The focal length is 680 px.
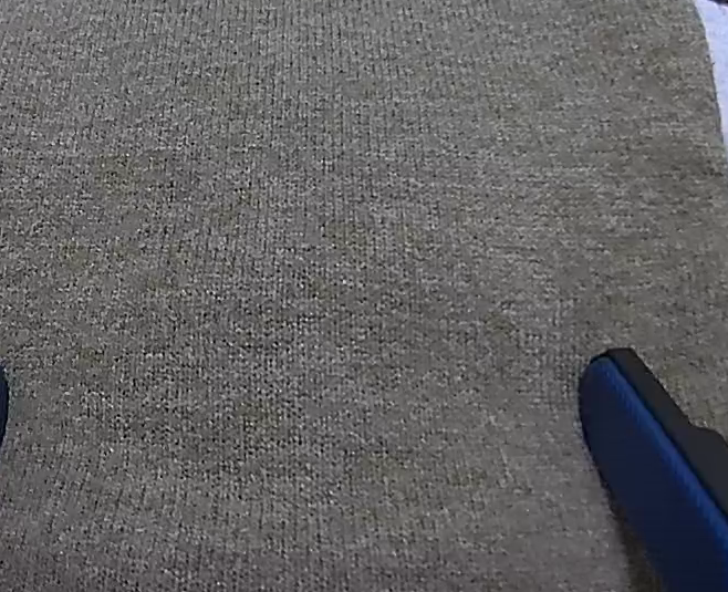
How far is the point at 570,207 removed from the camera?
11.7cm

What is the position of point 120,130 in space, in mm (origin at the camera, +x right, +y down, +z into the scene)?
(-44, -29, 116)

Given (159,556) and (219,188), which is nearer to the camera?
(159,556)

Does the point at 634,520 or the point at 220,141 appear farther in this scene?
the point at 220,141

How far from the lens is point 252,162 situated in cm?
11.5

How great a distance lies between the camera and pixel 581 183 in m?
0.12

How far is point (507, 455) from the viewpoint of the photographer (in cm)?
9.9

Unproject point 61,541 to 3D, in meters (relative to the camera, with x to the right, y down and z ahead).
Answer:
(-0.041, 0.037, 0.086)

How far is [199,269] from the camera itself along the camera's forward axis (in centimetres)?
10.6

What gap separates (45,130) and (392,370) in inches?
3.02

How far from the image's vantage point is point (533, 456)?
100mm

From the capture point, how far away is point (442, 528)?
93 millimetres

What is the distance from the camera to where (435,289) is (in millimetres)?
108

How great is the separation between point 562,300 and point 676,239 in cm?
2.8

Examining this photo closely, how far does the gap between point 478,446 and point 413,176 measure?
4.7 cm

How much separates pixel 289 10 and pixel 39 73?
54 millimetres

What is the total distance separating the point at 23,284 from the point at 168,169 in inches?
1.26

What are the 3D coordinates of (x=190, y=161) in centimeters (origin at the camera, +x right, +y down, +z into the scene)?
(-3.0, -2.3, 11.4)

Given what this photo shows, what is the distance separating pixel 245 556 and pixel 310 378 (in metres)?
0.03

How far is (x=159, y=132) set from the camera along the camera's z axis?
116mm

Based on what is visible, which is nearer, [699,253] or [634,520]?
[634,520]
